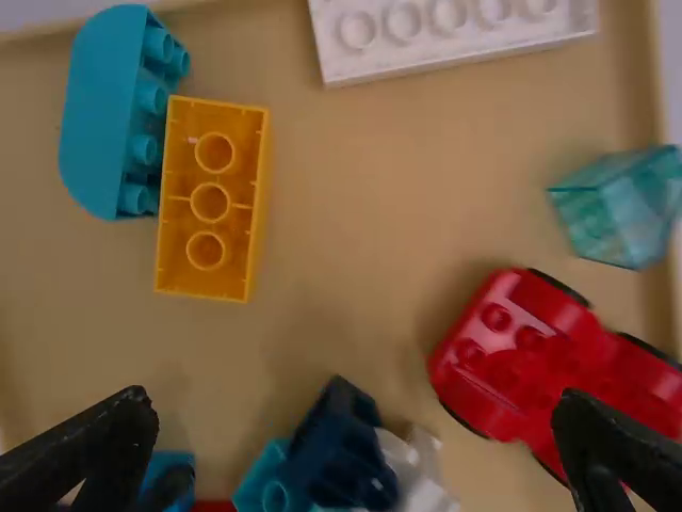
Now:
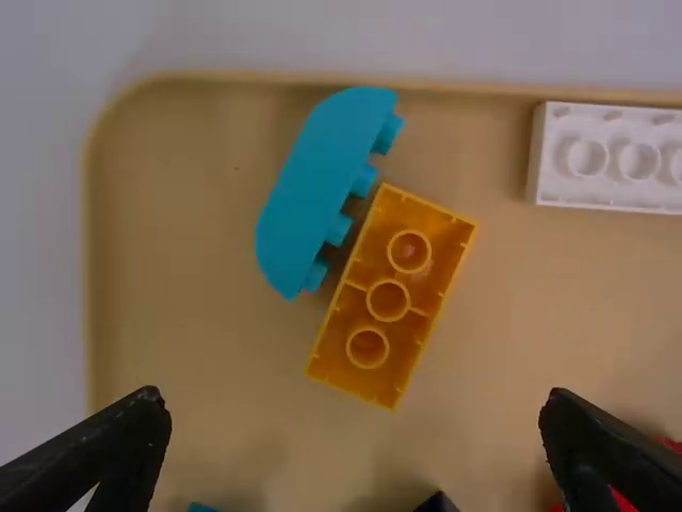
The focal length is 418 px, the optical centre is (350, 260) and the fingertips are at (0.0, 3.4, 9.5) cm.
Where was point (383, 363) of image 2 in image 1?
[223, 260]
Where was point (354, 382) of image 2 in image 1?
[203, 285]
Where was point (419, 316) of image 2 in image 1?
[242, 209]
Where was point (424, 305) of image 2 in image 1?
[244, 198]
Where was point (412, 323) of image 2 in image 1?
[239, 217]
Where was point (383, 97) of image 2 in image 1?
[134, 13]
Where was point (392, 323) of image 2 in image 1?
[221, 222]
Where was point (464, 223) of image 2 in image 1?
[254, 112]
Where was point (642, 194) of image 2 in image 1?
[420, 50]
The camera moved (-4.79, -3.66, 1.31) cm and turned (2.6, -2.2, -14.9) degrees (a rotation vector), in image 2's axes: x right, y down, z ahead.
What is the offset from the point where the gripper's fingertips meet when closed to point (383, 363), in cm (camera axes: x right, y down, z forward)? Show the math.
Match in image 1: (223, 260)
Lens distortion: small
With the camera's turn undone = (223, 260) rotated by (-2.6, 2.2, 14.9) degrees = (242, 248)
Shift in x = 242 - 383 = -141 px
Pixels from centre = 242 - 350 = -108 px
Depth = (focal length × move right - pixels from centre × move ahead) / shift = (418 × (-4.79) - (-108) × 1.31) / (-141) = (-2002.22 - (-141.48)) / (-141) = -1860.74 / (-141) = 13.2 cm
Right of the camera = (x - centre x) × depth / focal length = (383 - 350) × 13.2 / 418 = 1.0 cm
Down from the camera = (y - centre y) × depth / focal length = (363 - 260) × 13.2 / 418 = 3.3 cm
Offset = (right, down, depth) - fingertips = (1.0, 3.3, 13.2) - (0.0, 3.4, 9.5) = (1.0, -0.1, 3.7) cm
Between the fingers? no
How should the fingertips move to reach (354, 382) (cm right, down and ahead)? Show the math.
Match in image 1: (203, 285)
Lens distortion: small
With the camera's turn undone = (203, 285) rotated by (-2.6, 2.2, 14.9) degrees = (217, 267)
Shift in x = 217 - 354 = -137 px
Pixels from centre = 217 - 350 = -133 px
Depth = (focal length × move right - pixels from centre × move ahead) / shift = (418 × (-4.79) - (-133) × 1.31) / (-137) = (-2002.22 - (-174.23)) / (-137) = -1827.99 / (-137) = 13.3 cm
Right of the camera = (x - centre x) × depth / focal length = (354 - 350) × 13.3 / 418 = 0.1 cm
Down from the camera = (y - centre y) × depth / focal length = (382 - 260) × 13.3 / 418 = 3.9 cm
Offset = (right, down, depth) - fingertips = (0.1, 3.9, 13.3) - (0.0, 3.4, 9.5) = (0.1, 0.5, 3.8) cm
Between the fingers? no
